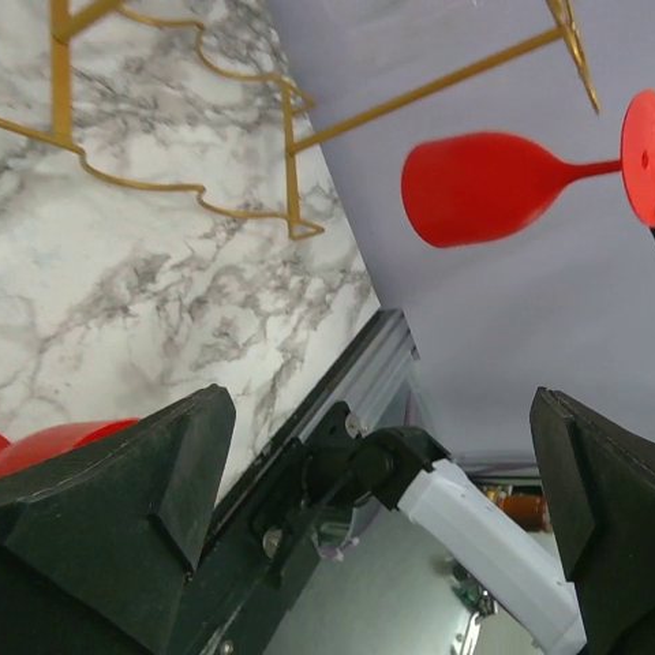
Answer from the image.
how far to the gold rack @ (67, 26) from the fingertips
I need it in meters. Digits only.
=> 0.355
